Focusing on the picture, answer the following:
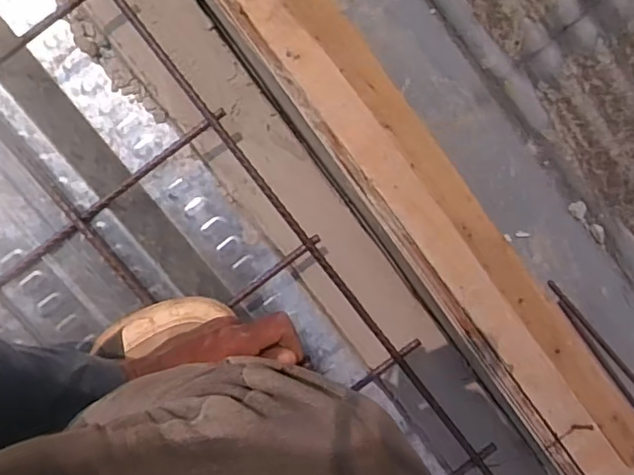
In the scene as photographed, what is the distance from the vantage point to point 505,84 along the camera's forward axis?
0.916 m

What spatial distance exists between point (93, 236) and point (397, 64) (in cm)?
55.5

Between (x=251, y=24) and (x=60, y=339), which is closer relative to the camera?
(x=251, y=24)

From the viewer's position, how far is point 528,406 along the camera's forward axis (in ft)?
1.731

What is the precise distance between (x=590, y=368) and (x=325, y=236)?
45.4 cm

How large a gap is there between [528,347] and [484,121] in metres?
0.486

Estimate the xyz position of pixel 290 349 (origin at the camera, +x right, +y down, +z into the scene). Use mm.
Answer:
(-22, 94, 473)

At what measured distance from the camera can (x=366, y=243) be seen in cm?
62.4

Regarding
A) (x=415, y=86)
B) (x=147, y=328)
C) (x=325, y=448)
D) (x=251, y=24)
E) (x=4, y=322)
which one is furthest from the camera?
(x=415, y=86)

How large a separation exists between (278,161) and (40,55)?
254 mm

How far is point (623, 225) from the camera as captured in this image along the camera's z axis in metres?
0.958

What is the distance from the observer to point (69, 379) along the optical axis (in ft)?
1.327

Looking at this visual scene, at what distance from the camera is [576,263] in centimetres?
89.2

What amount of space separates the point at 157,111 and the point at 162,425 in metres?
0.426

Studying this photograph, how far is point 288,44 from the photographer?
46.1 cm

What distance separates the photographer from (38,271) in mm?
541

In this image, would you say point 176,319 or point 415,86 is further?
point 415,86

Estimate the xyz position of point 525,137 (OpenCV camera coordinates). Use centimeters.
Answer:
(34.1, -16.4, 92.7)

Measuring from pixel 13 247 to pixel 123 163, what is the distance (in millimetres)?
130

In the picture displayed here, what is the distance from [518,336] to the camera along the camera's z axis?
0.516m

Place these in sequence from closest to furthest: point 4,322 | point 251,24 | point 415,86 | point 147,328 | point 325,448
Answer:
point 325,448
point 251,24
point 147,328
point 4,322
point 415,86

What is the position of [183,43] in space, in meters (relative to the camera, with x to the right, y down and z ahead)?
(-0.132, -0.192, 0.561)
